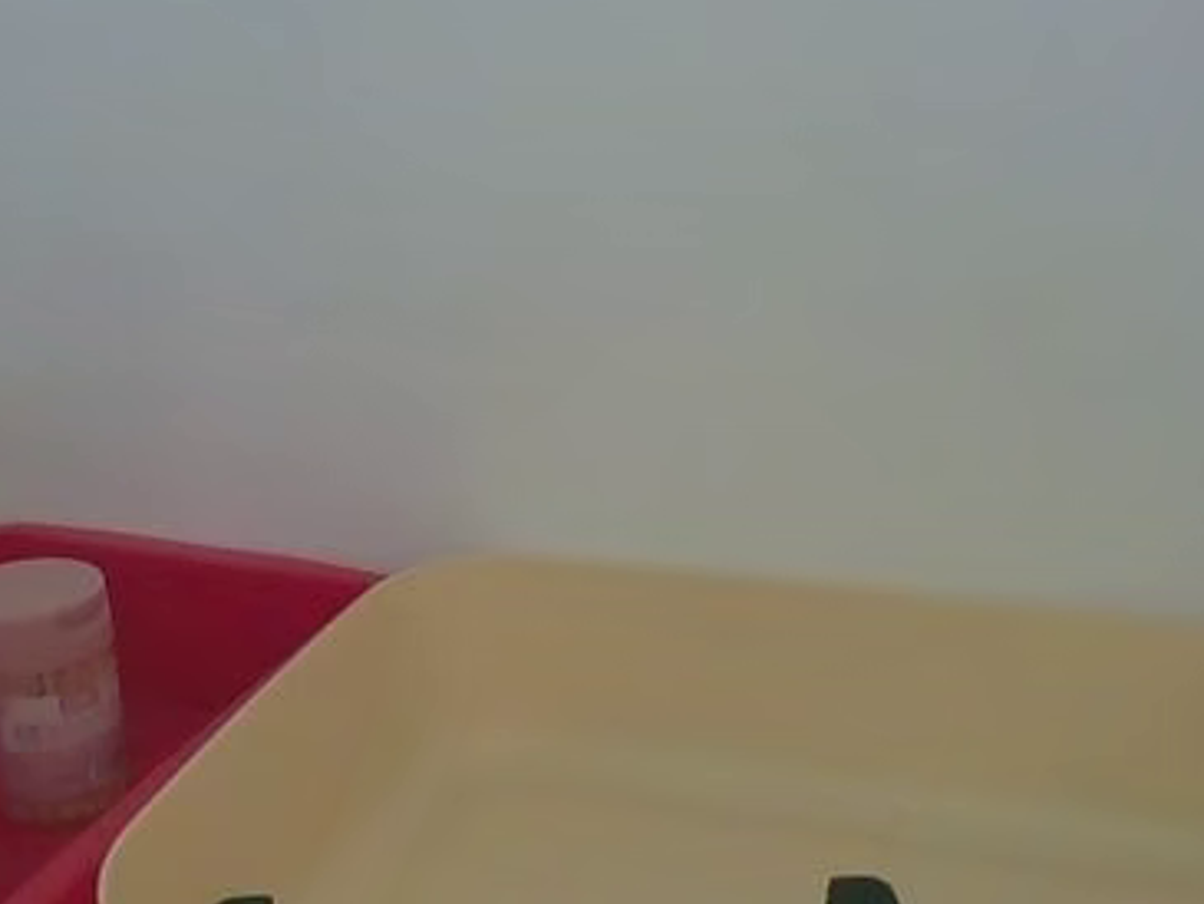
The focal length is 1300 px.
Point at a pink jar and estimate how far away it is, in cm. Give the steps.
Position in the image: (28, 621)
Opposite edges: (21, 561), (68, 821)
Apparent span = √((68 - 21)² + (821 - 561)²) = 264 px
Actual span ≈ 8.9 cm
Distance = focal length · actual span / apparent span = 1300 · 8.9 / 264 = 43.8 cm
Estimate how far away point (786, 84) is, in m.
0.38
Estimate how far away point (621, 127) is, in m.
0.40
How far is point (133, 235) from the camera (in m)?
0.46
